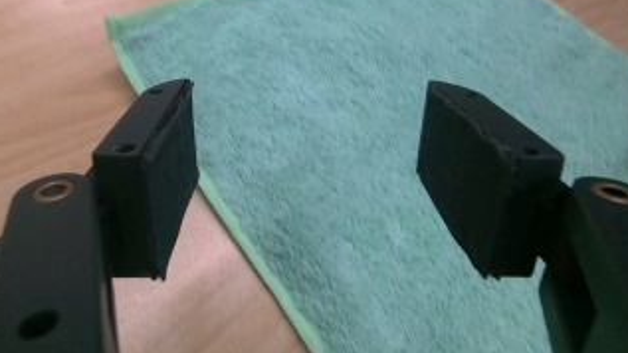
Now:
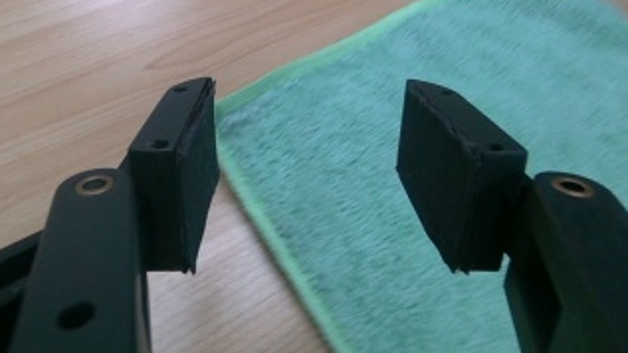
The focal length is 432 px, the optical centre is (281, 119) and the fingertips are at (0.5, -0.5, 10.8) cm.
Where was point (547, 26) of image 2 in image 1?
out of view
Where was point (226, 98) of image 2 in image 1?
[127, 15]
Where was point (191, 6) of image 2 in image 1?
out of view
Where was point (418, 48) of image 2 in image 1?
out of view
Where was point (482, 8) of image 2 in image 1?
out of view
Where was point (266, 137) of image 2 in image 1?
[167, 51]
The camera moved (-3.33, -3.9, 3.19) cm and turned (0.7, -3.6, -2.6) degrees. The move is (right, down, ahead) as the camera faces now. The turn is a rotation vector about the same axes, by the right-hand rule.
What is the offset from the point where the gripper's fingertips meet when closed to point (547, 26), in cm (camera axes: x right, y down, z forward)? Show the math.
In image 1: out of view, so can't triangulate
Depth ~ 24.2 cm
Right of the camera ~ 15.1 cm
Down from the camera ~ -5.2 cm
From the fingertips = (right, down, depth) - fingertips = (15.1, -5.2, 24.2) - (0.5, -0.5, 10.8) = (14.6, -4.7, 13.4) cm
Would closing now pinch that exact spot? no
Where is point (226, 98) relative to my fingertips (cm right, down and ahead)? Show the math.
In image 1: (127, 15)
Lens distortion: small
With the camera's turn undone = (127, 15) rotated by (-0.7, 3.6, 2.6) degrees = (162, 16)
Parallax in y = 16 - 98 = -82 px
Pixels from centre = 16 - 119 = -103 px
Depth = (focal length * move down - pixels from centre * move ahead) / parallax = (432 * (-3.9) - (-103) * 3.19) / (-82) = (-1684.8 - (-328.57)) / (-82) = -1356.23 / (-82) = 16.5 cm
Right of the camera = (x - centre x) * depth / focal length = (226 - 281) * 16.5 / 432 = -2.1 cm
Down from the camera = (y - centre y) * depth / focal length = (98 - 119) * 16.5 / 432 = -0.8 cm
From the fingertips = (right, down, depth) - fingertips = (-2.1, -0.8, 16.5) - (0.5, -0.5, 10.8) = (-2.6, -0.3, 5.7) cm
Would closing now pinch that exact spot? no
